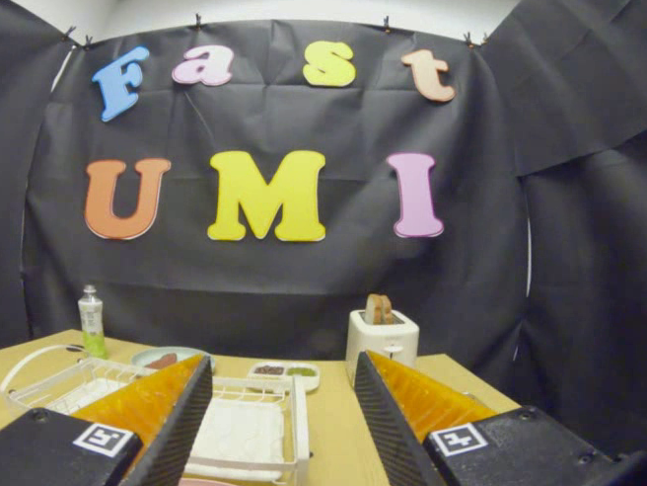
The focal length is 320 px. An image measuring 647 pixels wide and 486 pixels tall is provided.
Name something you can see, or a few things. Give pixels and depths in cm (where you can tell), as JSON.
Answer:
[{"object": "bottle", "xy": [92, 320], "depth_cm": 55.6}, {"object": "wooden tabletop", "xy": [337, 483]}, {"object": "white dish rack", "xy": [249, 434], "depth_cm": 39.3}, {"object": "toaster", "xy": [382, 335], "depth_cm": 56.5}]

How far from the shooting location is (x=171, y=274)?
2.820 ft

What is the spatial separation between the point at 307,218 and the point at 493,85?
1.00 m

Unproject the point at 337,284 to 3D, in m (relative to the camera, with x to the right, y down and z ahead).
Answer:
(0.043, 0.139, 0.912)

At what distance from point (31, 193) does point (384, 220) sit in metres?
1.22

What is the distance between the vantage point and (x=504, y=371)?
926 mm

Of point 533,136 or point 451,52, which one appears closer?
point 533,136

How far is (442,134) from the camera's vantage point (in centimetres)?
98.8

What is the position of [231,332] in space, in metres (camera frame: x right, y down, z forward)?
(-0.261, 0.300, 0.862)

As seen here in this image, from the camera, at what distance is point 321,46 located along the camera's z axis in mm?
993

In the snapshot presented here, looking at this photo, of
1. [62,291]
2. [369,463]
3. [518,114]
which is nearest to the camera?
[369,463]

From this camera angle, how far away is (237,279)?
34.77 inches

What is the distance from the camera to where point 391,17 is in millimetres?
1051

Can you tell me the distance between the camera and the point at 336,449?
1.210 ft

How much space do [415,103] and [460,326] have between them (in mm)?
888

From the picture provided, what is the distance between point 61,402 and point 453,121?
139.1 cm

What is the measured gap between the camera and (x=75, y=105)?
0.80m

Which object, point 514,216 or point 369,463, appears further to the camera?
point 514,216
